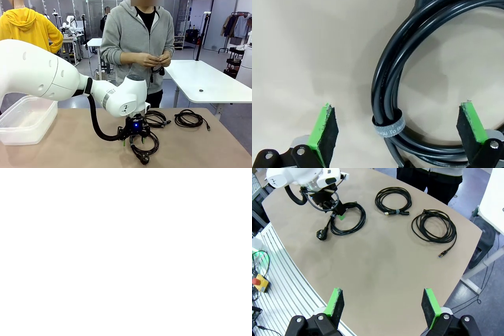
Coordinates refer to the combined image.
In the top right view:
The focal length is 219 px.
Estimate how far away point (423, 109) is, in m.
0.16
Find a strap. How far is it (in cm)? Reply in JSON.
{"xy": [388, 128], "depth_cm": 14.3}
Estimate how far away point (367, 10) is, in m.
0.14
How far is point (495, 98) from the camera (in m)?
0.16
